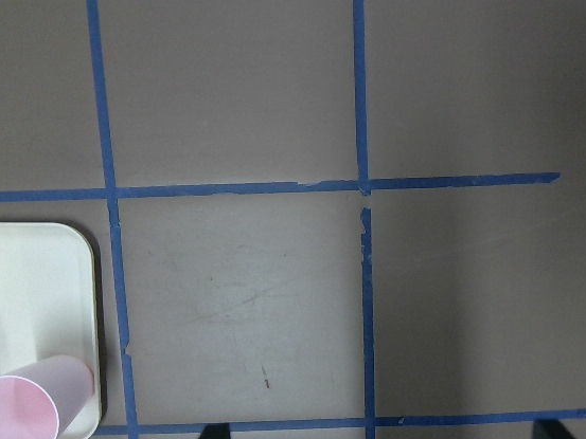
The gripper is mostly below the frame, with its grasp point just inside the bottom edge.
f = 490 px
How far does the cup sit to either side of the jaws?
left by 31.1 centimetres
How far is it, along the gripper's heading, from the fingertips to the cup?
28.9 centimetres
